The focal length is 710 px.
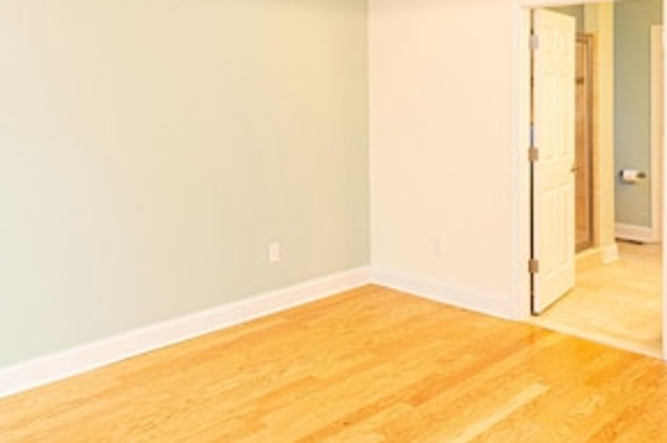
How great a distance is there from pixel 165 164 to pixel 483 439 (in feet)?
7.37

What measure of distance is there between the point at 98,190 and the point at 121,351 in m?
0.94

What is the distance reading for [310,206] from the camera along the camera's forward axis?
200 inches

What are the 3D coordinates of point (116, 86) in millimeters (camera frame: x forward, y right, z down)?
(3786, -1219, -756)

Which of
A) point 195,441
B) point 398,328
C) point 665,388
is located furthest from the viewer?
point 398,328

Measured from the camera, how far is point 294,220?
4.98m

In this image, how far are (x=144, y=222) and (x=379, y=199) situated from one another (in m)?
2.08

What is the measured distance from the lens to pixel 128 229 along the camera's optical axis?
13.0 feet

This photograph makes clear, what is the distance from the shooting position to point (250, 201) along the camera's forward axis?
465cm

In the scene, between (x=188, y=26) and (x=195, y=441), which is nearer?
(x=195, y=441)

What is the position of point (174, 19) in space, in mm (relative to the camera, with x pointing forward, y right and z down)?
(4030, -953, -1201)

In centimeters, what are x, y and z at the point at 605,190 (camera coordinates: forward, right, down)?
(682, 246, -31)

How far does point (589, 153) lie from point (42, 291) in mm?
5056

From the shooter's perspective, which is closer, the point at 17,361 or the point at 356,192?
the point at 17,361

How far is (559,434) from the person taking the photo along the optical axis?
3334mm

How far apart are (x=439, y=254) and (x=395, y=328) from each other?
81 cm

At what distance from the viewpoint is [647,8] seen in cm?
732

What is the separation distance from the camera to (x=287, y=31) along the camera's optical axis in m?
4.75

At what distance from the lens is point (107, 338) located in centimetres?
392

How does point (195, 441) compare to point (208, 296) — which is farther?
point (208, 296)

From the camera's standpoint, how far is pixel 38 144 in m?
3.49

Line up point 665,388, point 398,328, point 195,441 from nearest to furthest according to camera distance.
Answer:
point 195,441 < point 665,388 < point 398,328

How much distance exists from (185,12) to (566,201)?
300 cm
